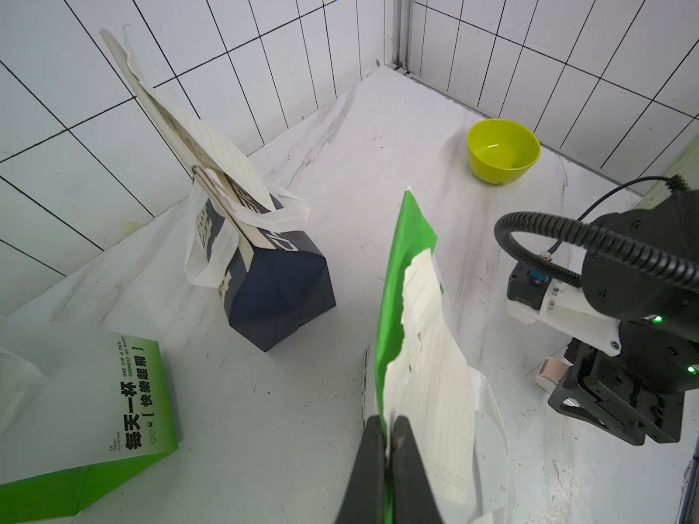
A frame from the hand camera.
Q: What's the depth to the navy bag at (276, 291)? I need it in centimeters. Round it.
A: I'd estimate 27 cm.
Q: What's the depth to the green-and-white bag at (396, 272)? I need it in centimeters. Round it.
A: I'd estimate 12 cm.
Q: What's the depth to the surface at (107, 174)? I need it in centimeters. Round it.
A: I'd estimate 43 cm.
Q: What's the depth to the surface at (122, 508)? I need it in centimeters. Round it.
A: I'd estimate 30 cm.
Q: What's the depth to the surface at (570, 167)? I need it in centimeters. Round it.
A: I'd estimate 46 cm.
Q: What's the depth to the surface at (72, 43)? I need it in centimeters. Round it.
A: I'd estimate 34 cm.
